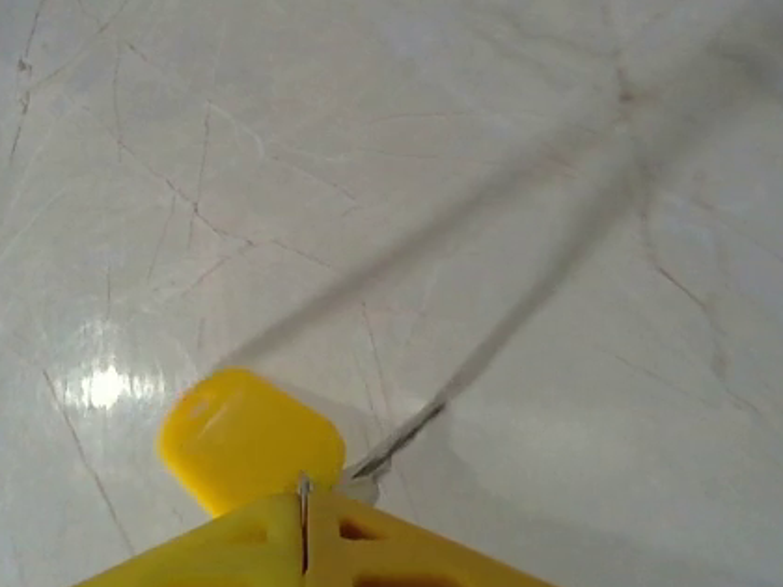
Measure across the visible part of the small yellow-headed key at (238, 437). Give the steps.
Physical size ≈ 3.2 cm
Endpoints: (163, 459), (322, 413)
Size in pixels = sqrt((322 - 163)^2 + (459 - 413)^2) = 166 px
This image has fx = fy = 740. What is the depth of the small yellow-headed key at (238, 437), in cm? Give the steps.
Distance = focal length * physical size / size in pixels = 740 * 3.2 / 166 = 14.3 cm
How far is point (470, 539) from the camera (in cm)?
12.2
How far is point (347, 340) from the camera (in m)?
0.14
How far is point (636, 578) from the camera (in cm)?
11.4
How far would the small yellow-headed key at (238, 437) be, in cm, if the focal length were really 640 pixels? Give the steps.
Distance = focal length * physical size / size in pixels = 640 * 3.2 / 166 = 12.3 cm
